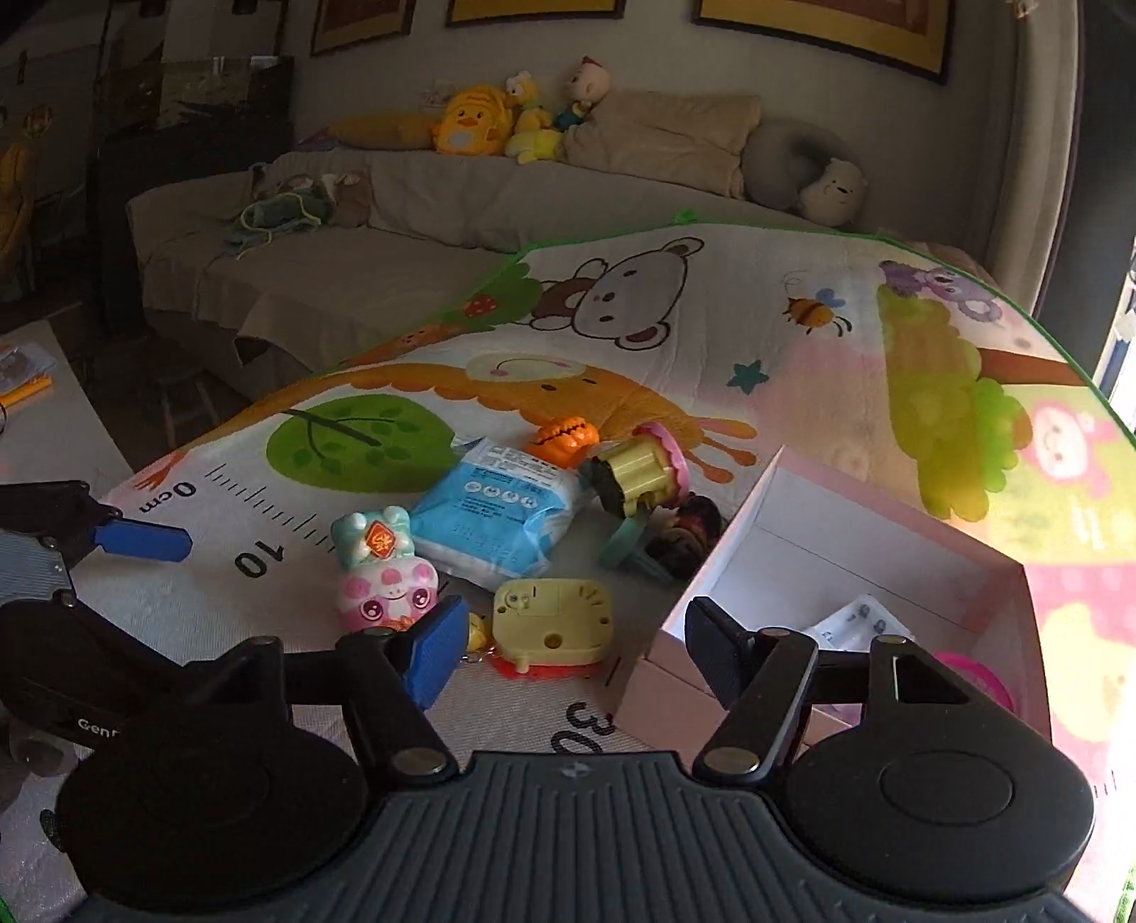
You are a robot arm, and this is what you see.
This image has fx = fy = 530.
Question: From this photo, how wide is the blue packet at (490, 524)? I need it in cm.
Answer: 7 cm.

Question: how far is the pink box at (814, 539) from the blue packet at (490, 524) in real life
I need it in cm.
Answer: 22 cm.

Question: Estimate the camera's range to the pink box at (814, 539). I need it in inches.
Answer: 13 in.

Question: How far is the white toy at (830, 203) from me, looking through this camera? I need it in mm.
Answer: 1003 mm.

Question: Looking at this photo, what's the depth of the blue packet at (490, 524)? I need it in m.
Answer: 0.26 m.

